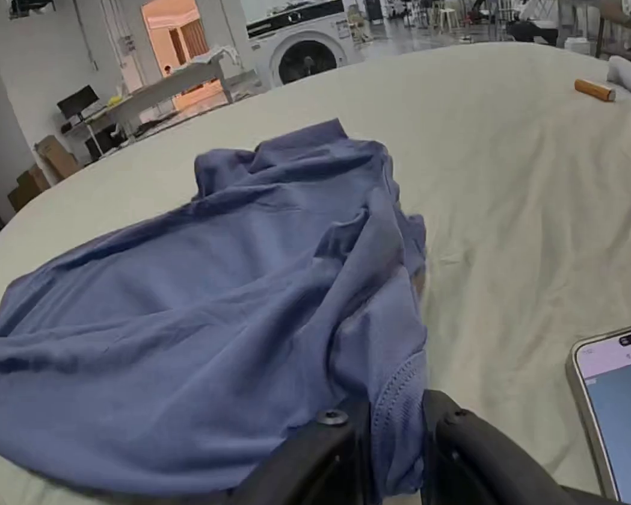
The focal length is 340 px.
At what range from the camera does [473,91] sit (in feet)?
1.486

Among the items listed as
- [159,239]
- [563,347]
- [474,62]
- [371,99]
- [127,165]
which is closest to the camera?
[563,347]

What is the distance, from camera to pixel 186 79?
5.924ft

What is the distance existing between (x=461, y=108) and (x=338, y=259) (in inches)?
14.02

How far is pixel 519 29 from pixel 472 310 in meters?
5.020

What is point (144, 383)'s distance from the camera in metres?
0.158

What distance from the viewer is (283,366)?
0.455ft

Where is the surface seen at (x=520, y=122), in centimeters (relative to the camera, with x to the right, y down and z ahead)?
(23.1, -15.5, 32.9)

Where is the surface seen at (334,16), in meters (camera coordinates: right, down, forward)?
(0.032, -1.354, 1.685)

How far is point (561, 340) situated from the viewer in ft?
0.444

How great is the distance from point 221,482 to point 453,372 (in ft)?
0.379

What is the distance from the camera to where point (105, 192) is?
0.646m

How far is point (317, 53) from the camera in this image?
1.853 m

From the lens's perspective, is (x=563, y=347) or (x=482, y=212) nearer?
(x=563, y=347)

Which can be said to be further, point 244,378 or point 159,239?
point 159,239

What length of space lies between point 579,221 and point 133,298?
31.4cm

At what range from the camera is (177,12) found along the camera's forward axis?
5493 millimetres

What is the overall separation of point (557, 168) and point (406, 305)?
22.9 cm

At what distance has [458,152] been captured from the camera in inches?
12.20

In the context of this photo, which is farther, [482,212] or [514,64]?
[514,64]

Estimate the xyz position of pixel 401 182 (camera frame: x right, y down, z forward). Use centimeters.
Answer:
(7.6, -6.4, 29.7)

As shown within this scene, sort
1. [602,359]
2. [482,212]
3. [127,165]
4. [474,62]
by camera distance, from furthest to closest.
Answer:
[127,165]
[474,62]
[482,212]
[602,359]

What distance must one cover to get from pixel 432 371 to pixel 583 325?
0.084 m
